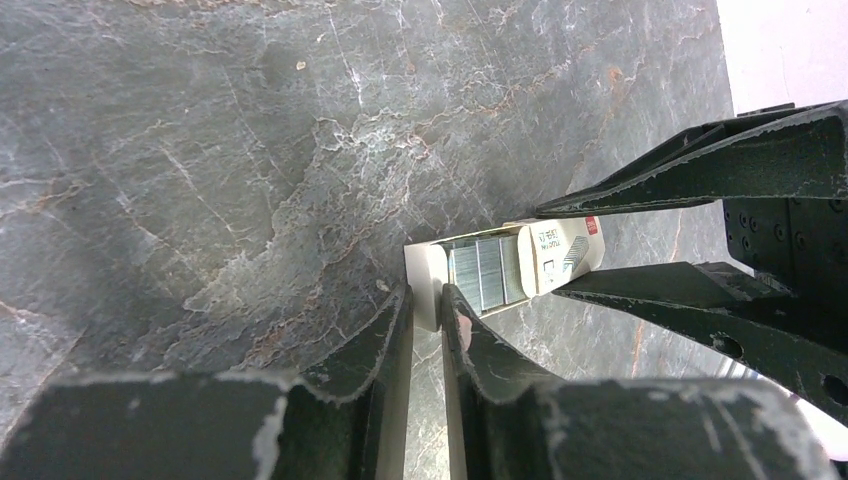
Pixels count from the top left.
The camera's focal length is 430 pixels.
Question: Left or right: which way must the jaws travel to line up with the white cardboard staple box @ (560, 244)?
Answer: Right

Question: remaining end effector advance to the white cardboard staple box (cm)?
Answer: 3.8 cm

